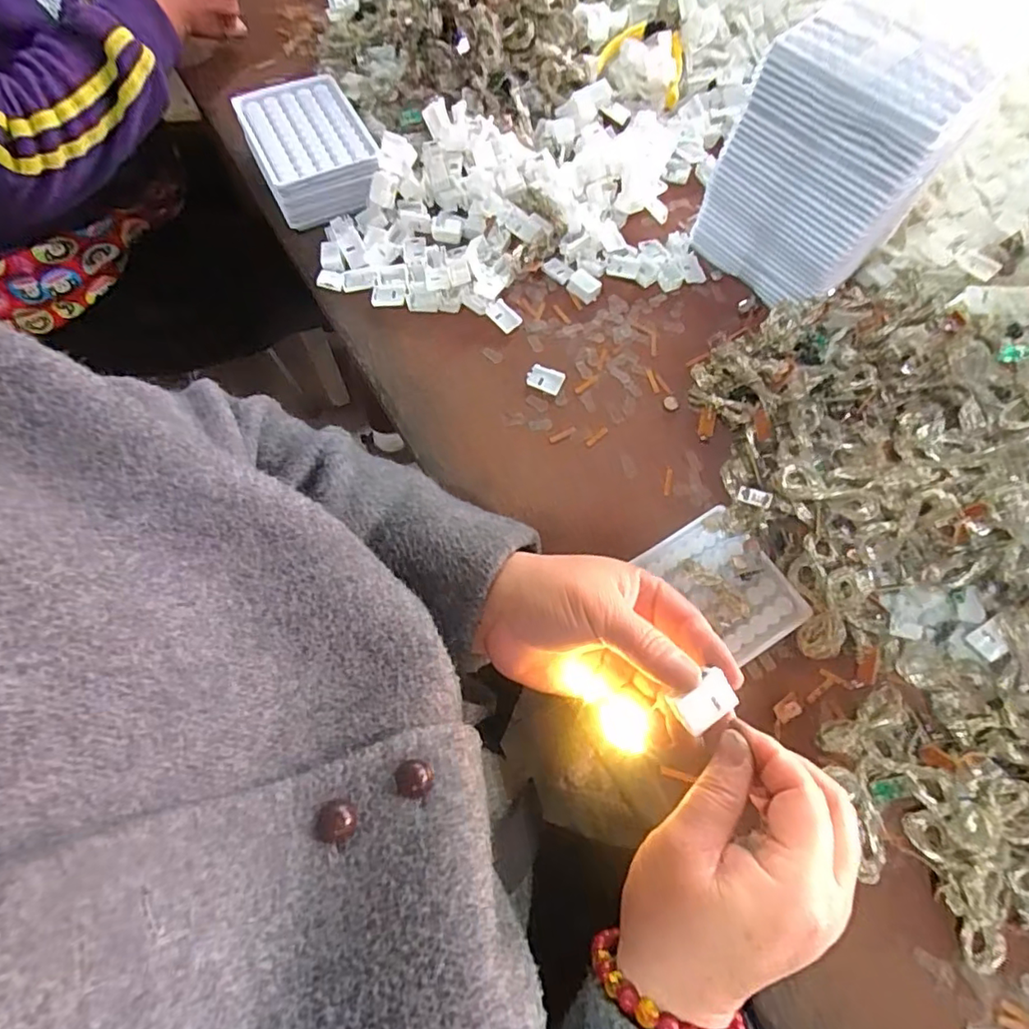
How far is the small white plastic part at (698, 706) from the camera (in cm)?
25.7
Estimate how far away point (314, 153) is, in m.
0.49
